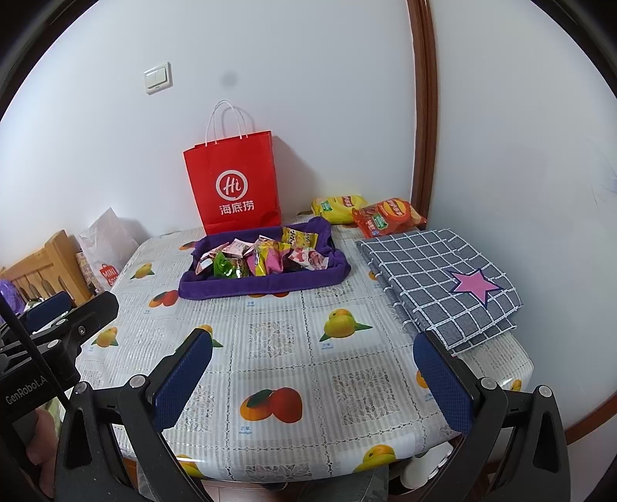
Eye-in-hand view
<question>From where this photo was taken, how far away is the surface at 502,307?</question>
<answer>About 32.7 centimeters</answer>
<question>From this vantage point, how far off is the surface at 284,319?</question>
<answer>About 40.0 centimeters</answer>
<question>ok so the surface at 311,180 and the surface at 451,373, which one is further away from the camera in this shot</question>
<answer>The surface at 311,180</answer>
